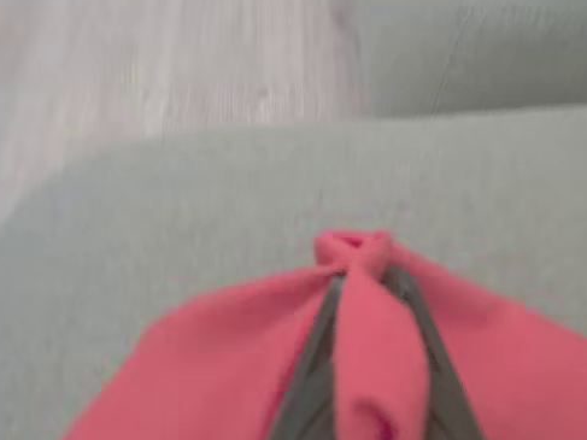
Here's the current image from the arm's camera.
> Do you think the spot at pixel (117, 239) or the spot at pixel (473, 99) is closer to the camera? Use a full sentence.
Out of the spot at pixel (117, 239) and the spot at pixel (473, 99), closest to the camera is the spot at pixel (117, 239).
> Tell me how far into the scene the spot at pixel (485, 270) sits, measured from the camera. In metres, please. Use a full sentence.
The image puts the spot at pixel (485, 270) at a depth of 0.234 meters.
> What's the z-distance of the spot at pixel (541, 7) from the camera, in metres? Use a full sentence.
The camera depth at the spot at pixel (541, 7) is 0.388 meters.
